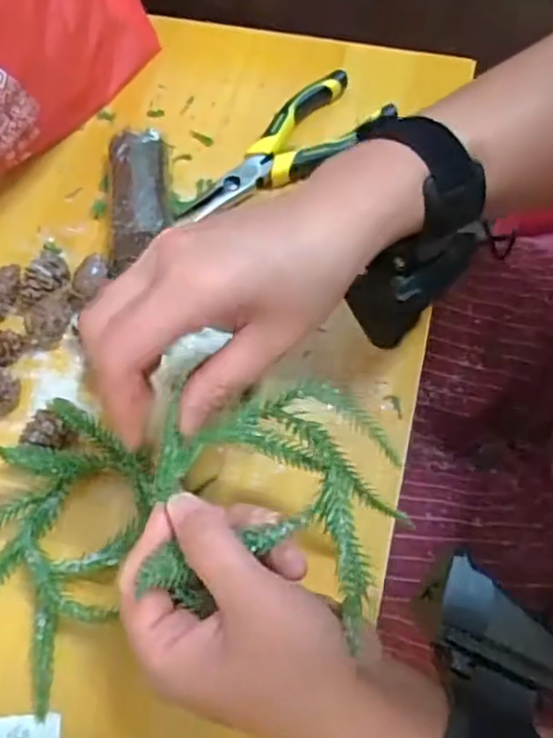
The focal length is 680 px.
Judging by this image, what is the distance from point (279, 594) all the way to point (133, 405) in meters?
0.088

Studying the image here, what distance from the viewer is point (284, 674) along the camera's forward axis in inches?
9.68

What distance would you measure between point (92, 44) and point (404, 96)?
23.8cm

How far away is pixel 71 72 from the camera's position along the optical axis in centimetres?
43.7

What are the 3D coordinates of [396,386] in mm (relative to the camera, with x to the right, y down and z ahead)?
(67, 9, 374)

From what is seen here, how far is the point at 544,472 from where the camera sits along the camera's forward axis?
420mm

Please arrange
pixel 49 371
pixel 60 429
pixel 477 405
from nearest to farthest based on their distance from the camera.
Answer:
pixel 60 429 → pixel 49 371 → pixel 477 405

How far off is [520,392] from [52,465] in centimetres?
28.8

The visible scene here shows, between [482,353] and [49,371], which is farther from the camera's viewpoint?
[482,353]

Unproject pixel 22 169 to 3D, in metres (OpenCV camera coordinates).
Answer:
(-0.172, -0.136, 0.463)

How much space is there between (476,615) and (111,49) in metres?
0.424

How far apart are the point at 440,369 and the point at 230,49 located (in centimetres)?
28.9

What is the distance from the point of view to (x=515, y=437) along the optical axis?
436mm

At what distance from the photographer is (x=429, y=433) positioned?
453 millimetres

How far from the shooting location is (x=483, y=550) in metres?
0.382

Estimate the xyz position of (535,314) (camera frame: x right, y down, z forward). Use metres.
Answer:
(0.173, -0.037, 0.443)

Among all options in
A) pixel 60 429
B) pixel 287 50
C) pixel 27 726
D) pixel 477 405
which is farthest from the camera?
pixel 287 50

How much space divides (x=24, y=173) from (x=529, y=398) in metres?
0.369

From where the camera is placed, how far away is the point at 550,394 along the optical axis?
432mm

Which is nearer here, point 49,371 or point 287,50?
point 49,371

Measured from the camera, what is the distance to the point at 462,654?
26.5 cm

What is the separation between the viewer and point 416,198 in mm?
277

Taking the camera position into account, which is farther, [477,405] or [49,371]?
[477,405]
